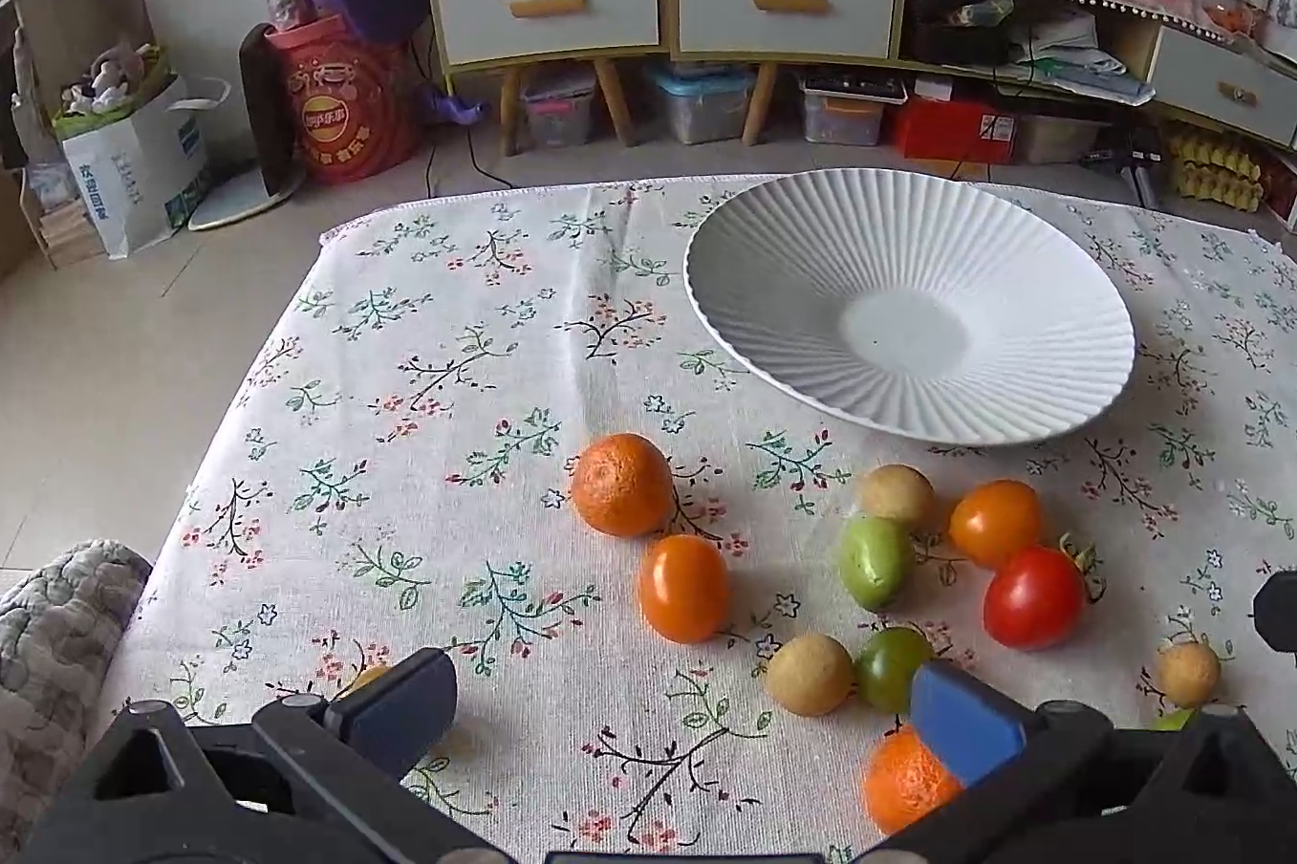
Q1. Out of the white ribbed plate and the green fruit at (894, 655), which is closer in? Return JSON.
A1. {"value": "green fruit"}

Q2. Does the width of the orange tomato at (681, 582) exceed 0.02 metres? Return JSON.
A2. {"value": true}

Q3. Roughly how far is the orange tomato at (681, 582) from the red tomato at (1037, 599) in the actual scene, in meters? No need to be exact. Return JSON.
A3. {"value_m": 0.12}

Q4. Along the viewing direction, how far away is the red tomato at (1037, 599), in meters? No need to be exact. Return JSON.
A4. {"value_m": 0.21}

